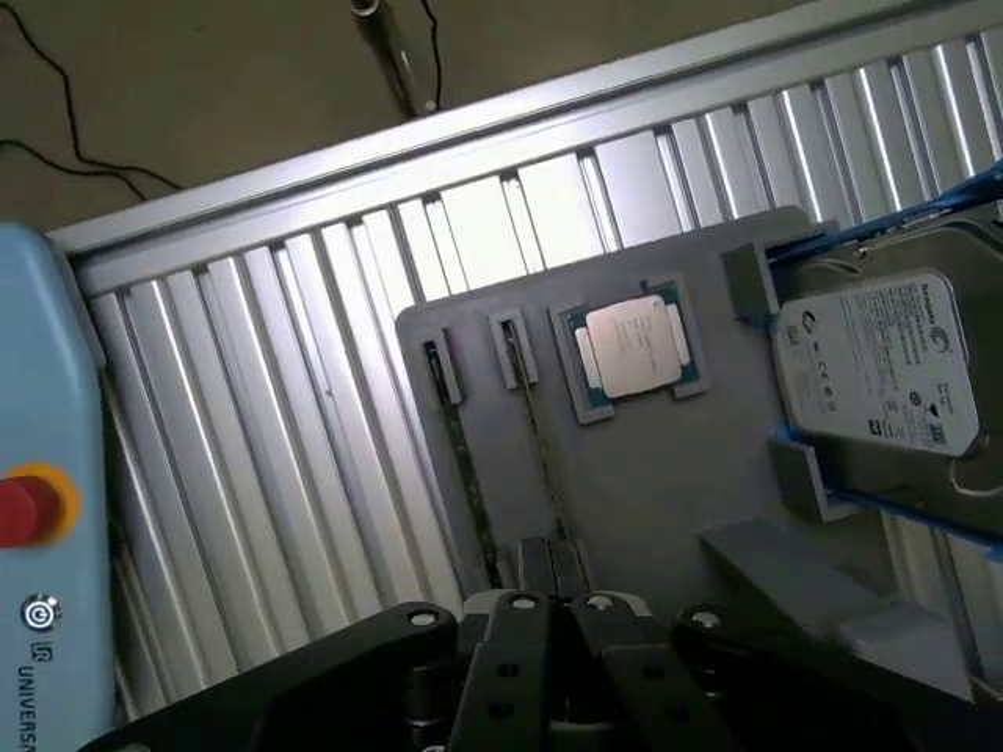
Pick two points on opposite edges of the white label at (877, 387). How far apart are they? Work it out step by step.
Actual size ≈ 5.9 cm
Edge pixels: (857, 287), (889, 443)
Size in the image = √((889 - 857)² + (443 - 287)²) = 159 px
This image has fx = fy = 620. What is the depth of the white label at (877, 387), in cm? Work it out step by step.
Depth = focal length · actual size / size in the image = 620 · 5.9 / 159 = 23.0 cm
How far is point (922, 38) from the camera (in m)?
0.30
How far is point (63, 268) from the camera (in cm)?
27.9
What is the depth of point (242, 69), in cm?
115.5
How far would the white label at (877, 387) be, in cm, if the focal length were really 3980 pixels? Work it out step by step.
Depth = focal length · actual size / size in the image = 3980 · 5.9 / 159 = 147.7 cm
